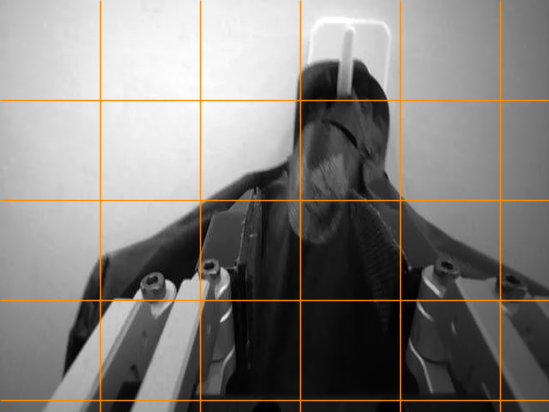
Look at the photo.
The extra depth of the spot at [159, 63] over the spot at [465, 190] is 55 millimeters.
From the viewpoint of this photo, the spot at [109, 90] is 226 millimeters away.
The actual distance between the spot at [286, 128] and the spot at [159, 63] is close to 110 millimeters.
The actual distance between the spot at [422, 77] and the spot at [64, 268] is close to 281 millimeters.
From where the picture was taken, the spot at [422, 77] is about 175 millimeters away.
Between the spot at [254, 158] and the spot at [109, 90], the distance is 131 millimeters.
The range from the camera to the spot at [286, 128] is 193 millimeters.
